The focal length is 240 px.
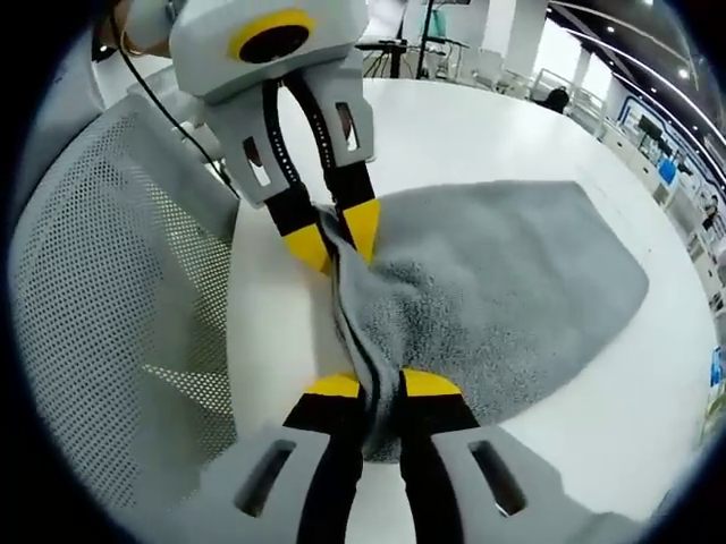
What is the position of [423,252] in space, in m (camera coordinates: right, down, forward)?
(0.032, -0.008, 0.160)

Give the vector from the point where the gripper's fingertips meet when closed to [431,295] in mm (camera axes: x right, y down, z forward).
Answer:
(22, -36, 13)

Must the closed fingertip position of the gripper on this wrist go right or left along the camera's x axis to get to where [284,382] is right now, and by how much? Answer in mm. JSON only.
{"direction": "left", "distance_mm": 65}

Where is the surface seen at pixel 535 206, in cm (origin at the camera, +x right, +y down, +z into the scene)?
(15.4, -5.5, 19.0)

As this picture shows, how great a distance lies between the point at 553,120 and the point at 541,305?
2.657ft

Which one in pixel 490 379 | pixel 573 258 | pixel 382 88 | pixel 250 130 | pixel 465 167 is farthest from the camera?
pixel 382 88

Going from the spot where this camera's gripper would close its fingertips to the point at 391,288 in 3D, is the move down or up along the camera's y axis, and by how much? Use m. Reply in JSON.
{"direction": "up", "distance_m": 0.041}

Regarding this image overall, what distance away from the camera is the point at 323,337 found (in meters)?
0.138

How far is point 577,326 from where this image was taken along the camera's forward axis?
0.424 ft

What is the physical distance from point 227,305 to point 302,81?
5.84 inches

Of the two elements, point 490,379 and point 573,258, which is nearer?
point 490,379

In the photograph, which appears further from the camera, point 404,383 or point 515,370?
point 515,370

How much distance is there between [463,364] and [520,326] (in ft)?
0.162

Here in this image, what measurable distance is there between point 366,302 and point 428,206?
0.304 feet

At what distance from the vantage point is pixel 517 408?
0.343 ft

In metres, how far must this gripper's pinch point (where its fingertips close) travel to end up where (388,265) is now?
0.059

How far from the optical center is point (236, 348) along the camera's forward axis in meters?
0.128

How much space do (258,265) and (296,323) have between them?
57mm

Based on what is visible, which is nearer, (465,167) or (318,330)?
(318,330)

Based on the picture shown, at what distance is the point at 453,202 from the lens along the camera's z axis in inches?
7.28

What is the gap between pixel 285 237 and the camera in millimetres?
126

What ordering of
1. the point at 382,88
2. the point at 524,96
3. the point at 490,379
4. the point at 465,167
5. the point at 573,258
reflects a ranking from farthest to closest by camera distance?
1. the point at 524,96
2. the point at 382,88
3. the point at 465,167
4. the point at 573,258
5. the point at 490,379

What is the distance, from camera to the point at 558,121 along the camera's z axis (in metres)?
0.552

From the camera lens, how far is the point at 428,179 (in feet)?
0.750

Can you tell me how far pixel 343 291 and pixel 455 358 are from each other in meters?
0.073

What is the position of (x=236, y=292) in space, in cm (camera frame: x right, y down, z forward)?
(-10.0, 2.1, 15.0)

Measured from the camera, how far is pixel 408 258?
15.4 centimetres
